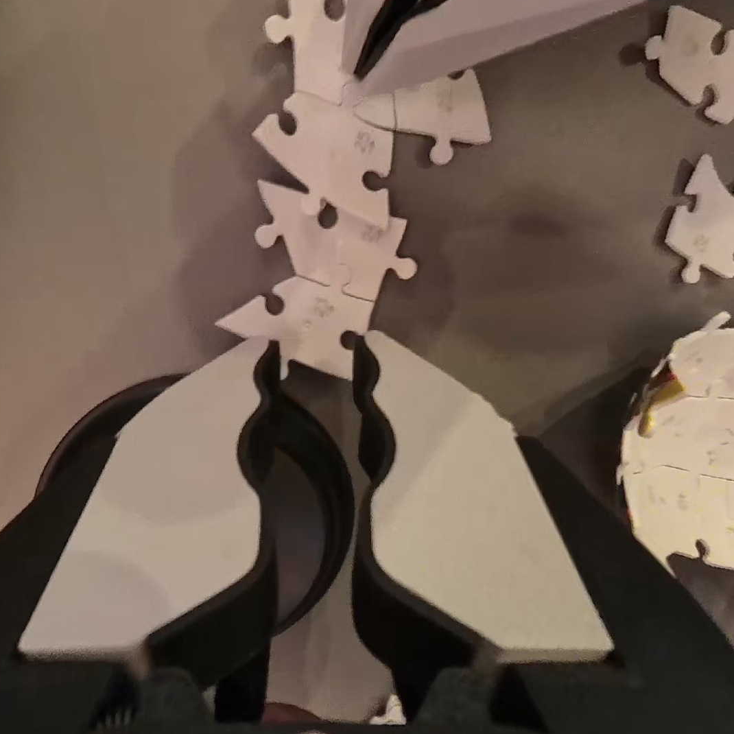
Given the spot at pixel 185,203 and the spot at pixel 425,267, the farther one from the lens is the spot at pixel 425,267.
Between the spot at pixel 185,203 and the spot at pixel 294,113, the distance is 3.6 cm.
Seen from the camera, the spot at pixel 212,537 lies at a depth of 7.3 cm.
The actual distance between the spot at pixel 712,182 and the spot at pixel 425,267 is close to 9.2 cm.
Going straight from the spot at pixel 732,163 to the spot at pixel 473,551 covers 16.8 cm.
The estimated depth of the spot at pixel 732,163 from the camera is 18.2 cm.
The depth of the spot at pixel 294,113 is 14.1 cm.
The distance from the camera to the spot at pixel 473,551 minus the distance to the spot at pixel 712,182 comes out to -10.4 cm.
